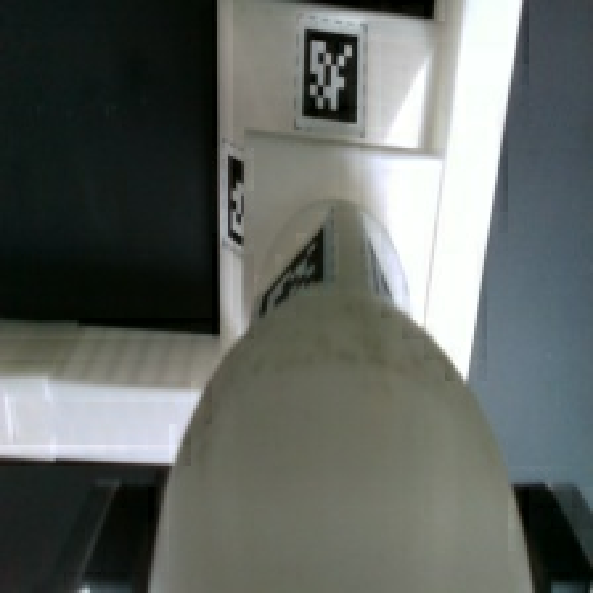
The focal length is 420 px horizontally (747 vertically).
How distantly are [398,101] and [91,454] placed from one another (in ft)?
0.491

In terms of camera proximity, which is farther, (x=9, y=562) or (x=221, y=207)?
(x=9, y=562)

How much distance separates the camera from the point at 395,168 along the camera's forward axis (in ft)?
0.396

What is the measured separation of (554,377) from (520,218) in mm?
55

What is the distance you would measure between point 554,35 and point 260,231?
140 mm

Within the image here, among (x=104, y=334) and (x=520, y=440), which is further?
(x=520, y=440)

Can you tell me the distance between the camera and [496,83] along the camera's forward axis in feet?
0.491

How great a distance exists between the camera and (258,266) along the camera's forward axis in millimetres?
125

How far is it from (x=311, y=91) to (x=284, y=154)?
0.148ft

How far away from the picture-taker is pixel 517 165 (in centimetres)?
18.8

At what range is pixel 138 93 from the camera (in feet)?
0.567

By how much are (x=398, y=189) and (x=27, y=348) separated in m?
0.165

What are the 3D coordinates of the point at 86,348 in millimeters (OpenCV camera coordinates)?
(-96, 14, 188)

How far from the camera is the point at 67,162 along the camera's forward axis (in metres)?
0.177

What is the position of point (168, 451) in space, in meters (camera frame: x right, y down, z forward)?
(-0.056, 0.038, 0.177)

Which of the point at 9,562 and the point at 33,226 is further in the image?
the point at 9,562

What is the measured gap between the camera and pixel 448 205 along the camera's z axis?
16.0 cm

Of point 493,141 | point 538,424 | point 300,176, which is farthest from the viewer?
point 538,424

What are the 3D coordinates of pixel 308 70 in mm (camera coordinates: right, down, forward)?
(3, -47, 159)

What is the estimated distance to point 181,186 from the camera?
0.182 meters

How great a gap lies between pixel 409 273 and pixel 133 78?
0.119 m

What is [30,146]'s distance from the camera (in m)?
0.175

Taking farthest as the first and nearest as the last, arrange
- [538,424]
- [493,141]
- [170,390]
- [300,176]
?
[538,424] > [170,390] > [493,141] > [300,176]
